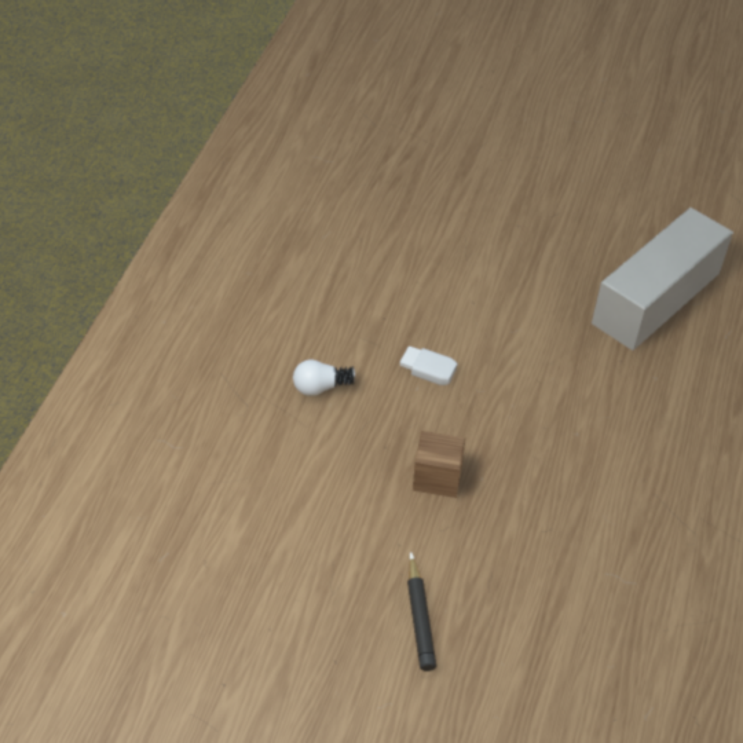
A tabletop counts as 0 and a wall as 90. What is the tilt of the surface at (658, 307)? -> approximately 89 degrees
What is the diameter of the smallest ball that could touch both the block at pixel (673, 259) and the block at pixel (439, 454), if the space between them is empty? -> approximately 0.191 meters
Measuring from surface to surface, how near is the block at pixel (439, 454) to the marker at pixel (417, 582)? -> approximately 0.058 meters
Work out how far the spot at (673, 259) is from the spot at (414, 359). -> approximately 0.233 meters
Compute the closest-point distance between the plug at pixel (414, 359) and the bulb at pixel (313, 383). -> approximately 0.041 meters
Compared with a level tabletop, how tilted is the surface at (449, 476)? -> approximately 90 degrees
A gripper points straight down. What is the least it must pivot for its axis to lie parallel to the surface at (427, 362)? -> approximately 89 degrees
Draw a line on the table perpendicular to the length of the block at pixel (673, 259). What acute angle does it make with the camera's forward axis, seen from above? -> approximately 46 degrees
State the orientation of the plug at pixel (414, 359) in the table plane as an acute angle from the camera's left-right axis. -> approximately 24 degrees
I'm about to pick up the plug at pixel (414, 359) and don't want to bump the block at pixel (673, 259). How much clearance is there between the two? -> approximately 0.129 meters
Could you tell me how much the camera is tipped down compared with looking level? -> approximately 51 degrees
